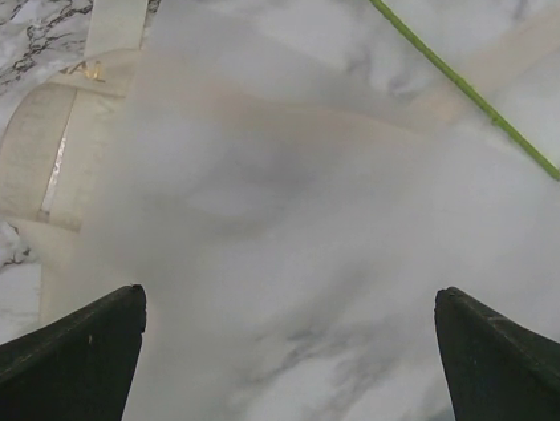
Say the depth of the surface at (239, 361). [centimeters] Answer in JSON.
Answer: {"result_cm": 30.5}
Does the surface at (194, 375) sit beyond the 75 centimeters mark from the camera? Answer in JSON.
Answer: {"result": false}
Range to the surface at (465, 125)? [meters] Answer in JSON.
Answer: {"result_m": 0.308}
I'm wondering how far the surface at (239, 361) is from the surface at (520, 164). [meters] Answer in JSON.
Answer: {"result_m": 0.211}
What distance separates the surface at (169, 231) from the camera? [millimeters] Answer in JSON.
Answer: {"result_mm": 288}
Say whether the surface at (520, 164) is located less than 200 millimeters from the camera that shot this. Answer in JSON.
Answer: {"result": false}
